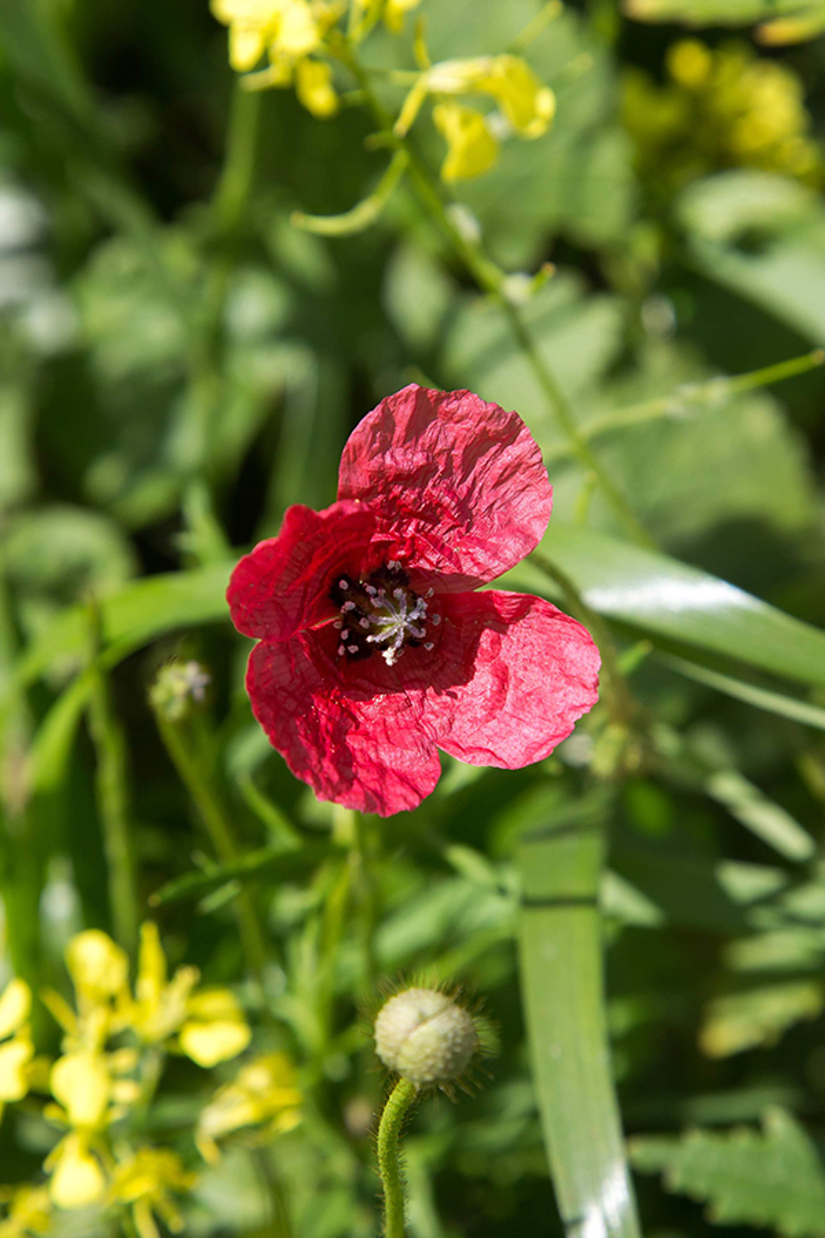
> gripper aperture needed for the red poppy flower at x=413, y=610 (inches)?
The breadth of the red poppy flower at x=413, y=610 is about 2.0 inches.
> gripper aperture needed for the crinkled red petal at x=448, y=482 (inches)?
The breadth of the crinkled red petal at x=448, y=482 is about 1.0 inches.
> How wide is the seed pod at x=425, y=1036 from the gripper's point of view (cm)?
The true width of the seed pod at x=425, y=1036 is 1.1 centimeters.
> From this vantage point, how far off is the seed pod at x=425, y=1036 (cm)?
The camera sees the seed pod at x=425, y=1036 at a depth of 17.4 centimeters.
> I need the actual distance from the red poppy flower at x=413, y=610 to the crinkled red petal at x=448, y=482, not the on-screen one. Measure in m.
The segment joining the red poppy flower at x=413, y=610 and the crinkled red petal at x=448, y=482 has a length of 0.019 meters.
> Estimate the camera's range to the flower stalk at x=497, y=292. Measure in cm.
The estimated depth of the flower stalk at x=497, y=292 from the camera is 23.1 centimeters.
